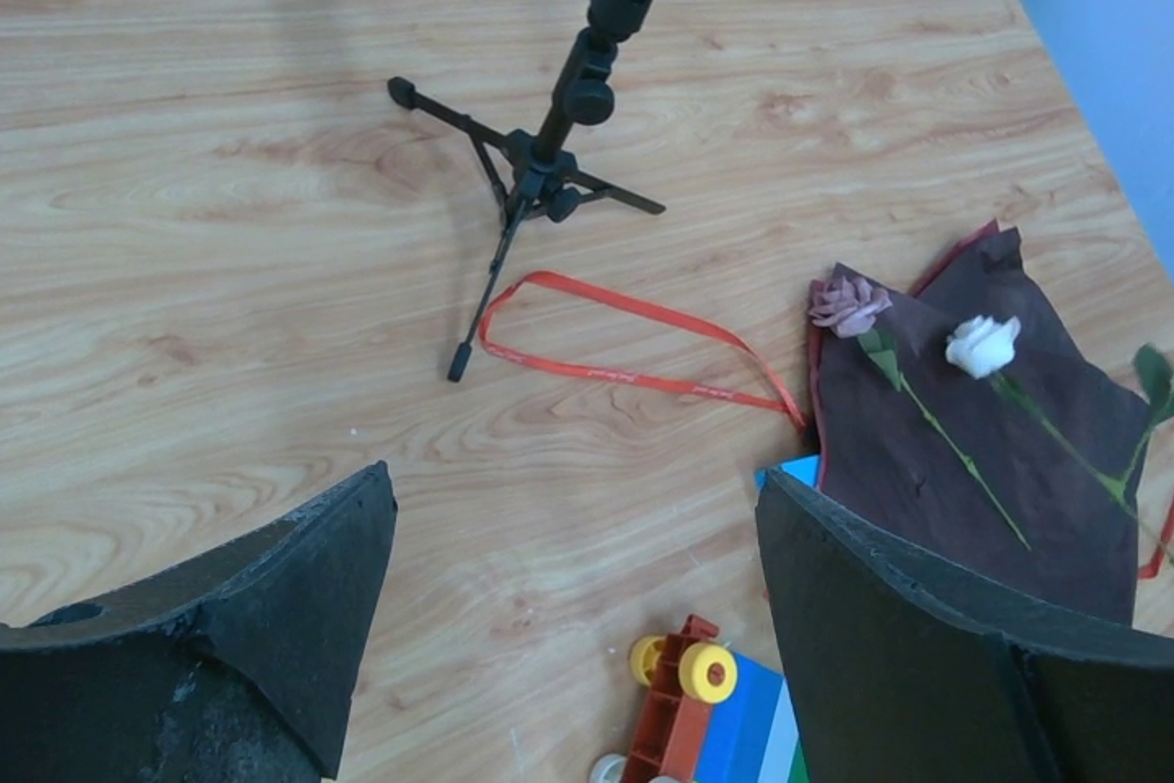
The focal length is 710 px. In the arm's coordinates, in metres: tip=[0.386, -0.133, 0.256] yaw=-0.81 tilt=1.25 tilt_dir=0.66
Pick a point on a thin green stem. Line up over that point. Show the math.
Thin green stem: pixel (969, 465)
Going straight down, the gripper lands at: (439, 582)
Gap right in the image ≈ 0.363 m
Gap up in the image ≈ 0.093 m
Image right, in the arm's axes = (cos(yaw), sin(yaw)) = (cos(-0.81), sin(-0.81)) = (0.689, -0.724)
Image up, in the arm's axes = (-sin(yaw), cos(yaw)) = (0.724, 0.689)
Move = gap right × image right + gap up × image up = 0.363 × (0.689, -0.724) + 0.093 × (0.724, 0.689) = (0.317, -0.199) m
Target = tip + move = (0.386, -0.133) + (0.317, -0.199) = (0.703, -0.332) m
Length of the move = √(0.317² + (-0.199)²) = 0.374 m
Lined up before moving (within 0.02 m)? 0.374 ≥ 0.02, so no
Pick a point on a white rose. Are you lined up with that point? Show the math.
White rose: pixel (979, 351)
Going straight down, the gripper lands at: (439, 582)
Gap right in the image ≈ 0.350 m
Gap up in the image ≈ 0.163 m
Image right, in the arm's axes = (cos(yaw), sin(yaw)) = (cos(-0.81), sin(-0.81)) = (0.689, -0.724)
Image up, in the arm's axes = (-sin(yaw), cos(yaw)) = (0.724, 0.689)
Move = gap right × image right + gap up × image up = 0.350 × (0.689, -0.724) + 0.163 × (0.724, 0.689) = (0.359, -0.141) m
Target = tip + move = (0.386, -0.133) + (0.359, -0.141) = (0.745, -0.274) m
Length of the move = √(0.359² + (-0.141)²) = 0.386 m
Lined up (within 0.02 m)? 0.386 ≥ 0.02, so no
